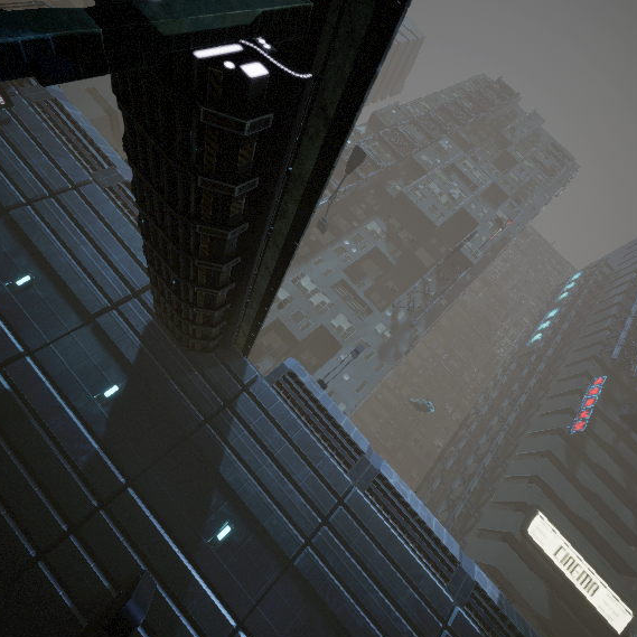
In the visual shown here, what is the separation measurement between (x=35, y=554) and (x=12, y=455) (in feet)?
10.3

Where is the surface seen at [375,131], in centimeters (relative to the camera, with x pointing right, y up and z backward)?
(794, 2592, -4890)

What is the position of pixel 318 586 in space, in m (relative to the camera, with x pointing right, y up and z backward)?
(0.01, -9.63, -13.10)

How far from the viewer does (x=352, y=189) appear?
4074 centimetres

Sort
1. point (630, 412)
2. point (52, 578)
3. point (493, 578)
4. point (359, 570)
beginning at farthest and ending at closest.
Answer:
1. point (630, 412)
2. point (493, 578)
3. point (359, 570)
4. point (52, 578)

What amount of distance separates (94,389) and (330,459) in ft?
31.3

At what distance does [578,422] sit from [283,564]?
33.4 meters

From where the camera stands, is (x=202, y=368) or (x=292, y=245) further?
(x=202, y=368)

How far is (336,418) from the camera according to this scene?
1644cm

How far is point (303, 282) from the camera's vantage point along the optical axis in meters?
35.3

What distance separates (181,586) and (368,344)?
25.4 metres

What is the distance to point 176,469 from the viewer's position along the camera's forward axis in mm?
13392

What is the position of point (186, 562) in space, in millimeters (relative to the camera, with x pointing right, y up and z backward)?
(-4407, -8153, -12269)

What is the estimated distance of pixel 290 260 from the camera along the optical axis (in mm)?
8997

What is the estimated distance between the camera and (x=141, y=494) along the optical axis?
13.0 m

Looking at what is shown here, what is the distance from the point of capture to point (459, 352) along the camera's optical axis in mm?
69770

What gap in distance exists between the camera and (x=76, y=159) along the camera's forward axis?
17470mm

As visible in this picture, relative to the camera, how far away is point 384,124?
1878 inches

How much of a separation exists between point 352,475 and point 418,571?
4.33 m

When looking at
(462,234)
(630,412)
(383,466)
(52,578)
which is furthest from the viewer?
(462,234)

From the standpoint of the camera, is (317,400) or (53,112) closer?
(317,400)

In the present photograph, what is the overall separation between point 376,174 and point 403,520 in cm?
3693
